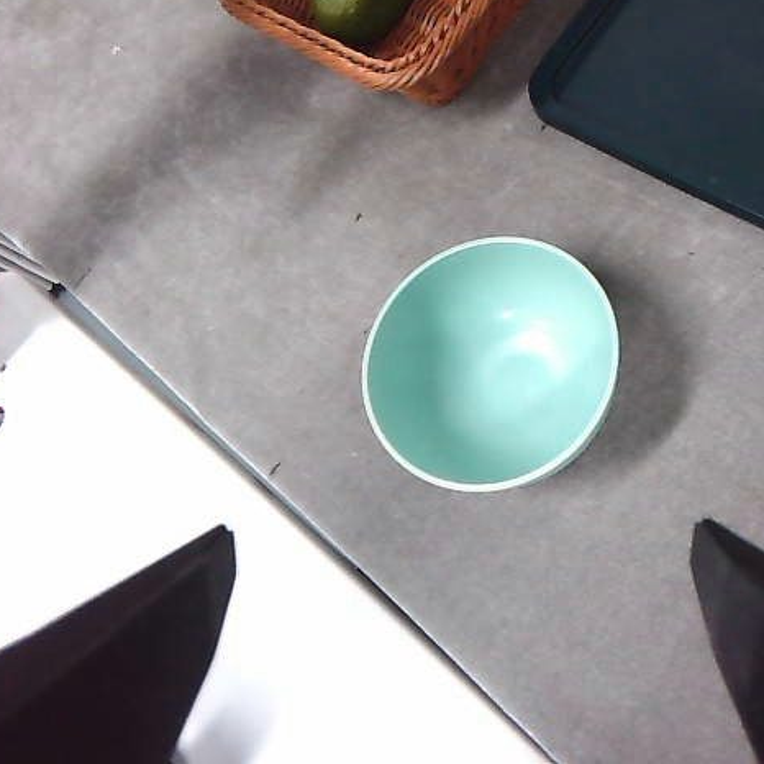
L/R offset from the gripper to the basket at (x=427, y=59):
Left by 2.0 centimetres
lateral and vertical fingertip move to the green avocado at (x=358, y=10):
Left by 6.5 centimetres, then up by 11.2 centimetres
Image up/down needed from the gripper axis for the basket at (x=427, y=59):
Up
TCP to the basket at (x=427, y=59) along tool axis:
32.8 centimetres
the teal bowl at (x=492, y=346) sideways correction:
Right by 1.5 centimetres
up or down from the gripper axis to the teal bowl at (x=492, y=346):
Down
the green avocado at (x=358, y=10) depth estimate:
45.6 centimetres
